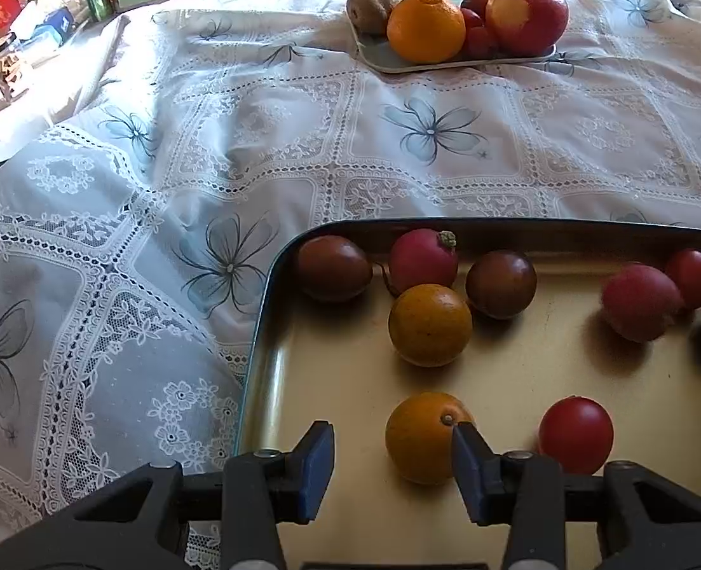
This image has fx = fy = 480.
<question>i need the depth for the point at <497, 125></question>
<answer>31.9 centimeters</answer>
<question>The point at <670, 239> is how far from the camera?</question>
<answer>22.8 centimeters</answer>
<question>Distance from camera: which is greater, the point at <675, 208> or the point at <503, 503>?</question>
<answer>The point at <675, 208></answer>
<question>Is the point at <380, 495> or the point at <515, 187> the nearer one?</question>
<answer>The point at <380, 495></answer>
<question>distance from camera to the point at <600, 89>?</question>
<answer>34.3 centimeters</answer>
<question>I need the actual distance from the point at <515, 187> to the point at <670, 239>, not the on-screen one.</question>
<answer>10.3 centimeters</answer>
<question>How much is the distance from the point at <600, 89> to the point at <503, 503>?</question>
<answer>37.9 centimeters</answer>
